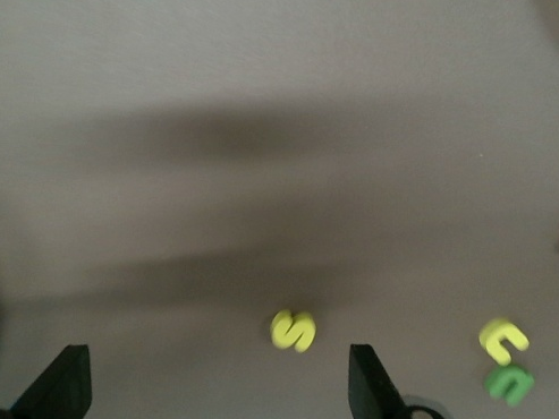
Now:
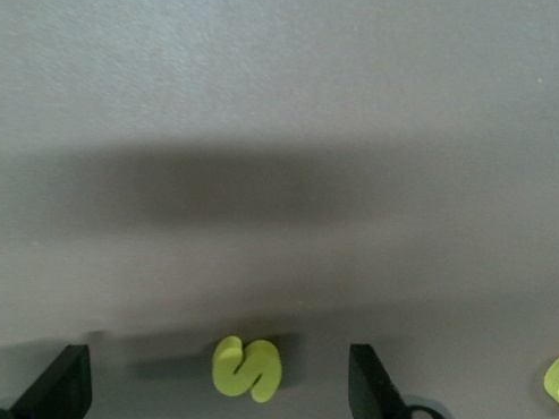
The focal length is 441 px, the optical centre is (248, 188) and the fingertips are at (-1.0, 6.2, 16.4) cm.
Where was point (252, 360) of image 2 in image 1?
[297, 324]
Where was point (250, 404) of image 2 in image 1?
[293, 354]
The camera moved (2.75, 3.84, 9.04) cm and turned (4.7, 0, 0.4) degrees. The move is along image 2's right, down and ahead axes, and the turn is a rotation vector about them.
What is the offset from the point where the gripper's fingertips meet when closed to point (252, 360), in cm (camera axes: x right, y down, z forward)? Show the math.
In image 1: (297, 324)
Lens distortion: small
Without the rotation = (297, 324) rotated by (-4.7, 0, -0.4) degrees = (300, 364)
Disparity in x = 300 - 252 = 48 px
Pixels from centre = 300 - 248 = 52 px
Depth = (focal length × move right - pixels from centre × move ahead) / disparity = (441 × 2.75 - 52 × 9.04) / 48 = (1212.75 - 470.08) / 48 = 742.67 / 48 = 15.5 cm
Right of the camera = (x - centre x) × depth / focal length = (252 - 248) × 15.5 / 441 = 0.1 cm
Down from the camera = (y - centre y) × depth / focal length = (360 - 188) × 15.5 / 441 = 6.0 cm
From the fingertips = (right, down, depth) - fingertips = (0.1, 6.0, 15.5) - (-1.0, 6.2, 16.4) = (1.1, -0.2, -0.9) cm
Between the fingers? yes
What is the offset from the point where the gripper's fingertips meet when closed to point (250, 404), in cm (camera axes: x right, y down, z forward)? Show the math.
In image 1: (293, 354)
Lens distortion: small
Without the rotation = (293, 354) rotated by (-4.7, 0, -0.4) degrees = (296, 396)
Disparity in x = 296 - 250 = 46 px
Pixels from centre = 296 - 248 = 48 px
Depth = (focal length × move right - pixels from centre × move ahead) / disparity = (441 × 2.75 - 48 × 9.04) / 46 = (1212.75 - 433.92) / 46 = 778.83 / 46 = 16.9 cm
Right of the camera = (x - centre x) × depth / focal length = (250 - 248) × 16.9 / 441 = 0.1 cm
Down from the camera = (y - centre y) × depth / focal length = (404 - 188) × 16.9 / 441 = 8.3 cm
From the fingertips = (right, down, depth) - fingertips = (0.1, 8.3, 16.9) - (-1.0, 6.2, 16.4) = (1.1, 2.1, 0.5) cm
Between the fingers? no
